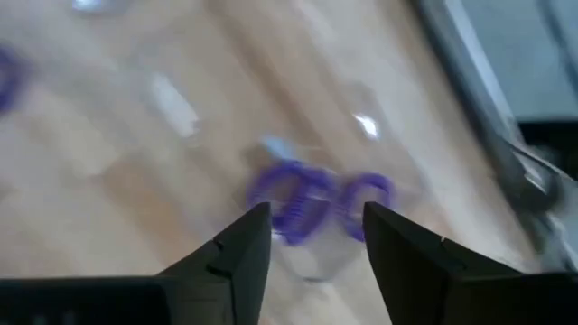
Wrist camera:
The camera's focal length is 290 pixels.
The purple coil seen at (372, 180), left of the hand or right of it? Right.
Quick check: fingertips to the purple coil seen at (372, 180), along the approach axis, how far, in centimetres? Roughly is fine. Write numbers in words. Fourteen centimetres.
